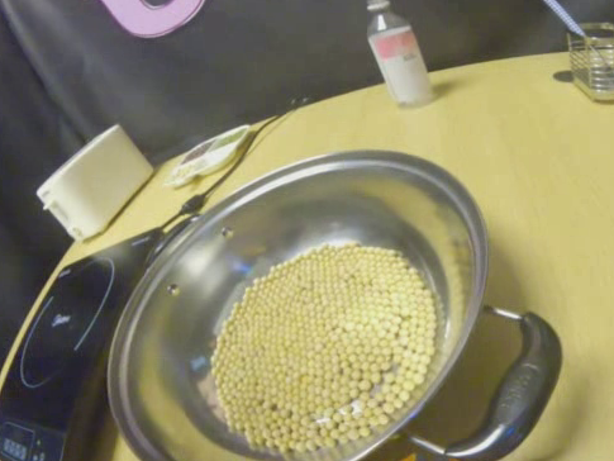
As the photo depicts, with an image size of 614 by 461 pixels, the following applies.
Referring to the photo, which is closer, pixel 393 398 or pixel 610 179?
pixel 393 398

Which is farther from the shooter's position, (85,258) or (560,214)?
(85,258)

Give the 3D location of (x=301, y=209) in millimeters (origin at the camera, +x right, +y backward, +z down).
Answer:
(-5, -362, -21)

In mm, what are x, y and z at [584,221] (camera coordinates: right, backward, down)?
(213, -270, -16)

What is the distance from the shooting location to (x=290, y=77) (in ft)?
2.486

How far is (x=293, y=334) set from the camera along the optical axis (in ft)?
0.978

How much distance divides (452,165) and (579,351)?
0.877 ft

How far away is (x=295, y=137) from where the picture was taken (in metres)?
0.660

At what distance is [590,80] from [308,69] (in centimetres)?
50.4

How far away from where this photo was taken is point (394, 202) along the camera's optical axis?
31.2cm

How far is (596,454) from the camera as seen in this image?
140mm

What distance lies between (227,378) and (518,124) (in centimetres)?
42.5

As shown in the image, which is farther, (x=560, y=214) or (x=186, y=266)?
(x=186, y=266)

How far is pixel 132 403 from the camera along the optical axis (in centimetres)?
23.7

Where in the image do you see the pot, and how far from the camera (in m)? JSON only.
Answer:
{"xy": [301, 319], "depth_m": 0.306}

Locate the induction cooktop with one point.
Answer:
[56, 351]

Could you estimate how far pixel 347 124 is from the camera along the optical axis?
61.0 cm

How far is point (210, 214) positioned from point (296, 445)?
227mm

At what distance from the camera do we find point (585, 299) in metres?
0.217
